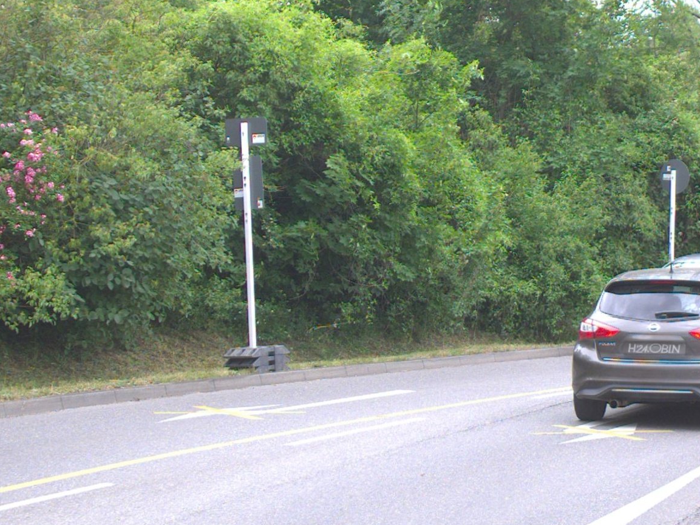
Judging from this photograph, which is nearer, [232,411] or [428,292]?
[232,411]

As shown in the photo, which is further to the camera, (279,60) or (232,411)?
(279,60)

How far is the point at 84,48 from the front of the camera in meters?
25.3

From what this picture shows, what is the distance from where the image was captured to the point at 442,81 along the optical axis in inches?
1206

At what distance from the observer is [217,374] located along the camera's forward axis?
85.2 ft

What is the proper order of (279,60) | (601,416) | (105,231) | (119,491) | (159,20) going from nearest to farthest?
1. (119,491)
2. (601,416)
3. (105,231)
4. (279,60)
5. (159,20)

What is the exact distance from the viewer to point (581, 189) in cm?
3473

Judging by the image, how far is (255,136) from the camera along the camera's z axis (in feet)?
82.2

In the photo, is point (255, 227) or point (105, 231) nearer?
point (105, 231)

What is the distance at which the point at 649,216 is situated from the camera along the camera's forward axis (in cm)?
3673

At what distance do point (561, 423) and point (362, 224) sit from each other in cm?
889

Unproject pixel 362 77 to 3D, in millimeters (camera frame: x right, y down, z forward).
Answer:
(169, -2604, 29477)

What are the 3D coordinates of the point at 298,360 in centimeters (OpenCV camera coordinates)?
(-63, 117, 2513)

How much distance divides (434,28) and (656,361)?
17.1 metres

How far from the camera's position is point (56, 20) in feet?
82.1

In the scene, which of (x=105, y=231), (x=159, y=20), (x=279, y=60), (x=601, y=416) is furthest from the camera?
(x=159, y=20)

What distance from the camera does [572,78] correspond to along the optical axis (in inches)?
1467

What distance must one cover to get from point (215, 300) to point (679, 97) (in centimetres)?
1482

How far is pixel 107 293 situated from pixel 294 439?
620cm

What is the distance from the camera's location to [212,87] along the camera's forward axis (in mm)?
27208

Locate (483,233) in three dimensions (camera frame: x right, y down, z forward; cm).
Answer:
(202, -44, 3149)

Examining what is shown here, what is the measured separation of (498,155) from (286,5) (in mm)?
4526

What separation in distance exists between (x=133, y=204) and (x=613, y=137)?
14.5 metres
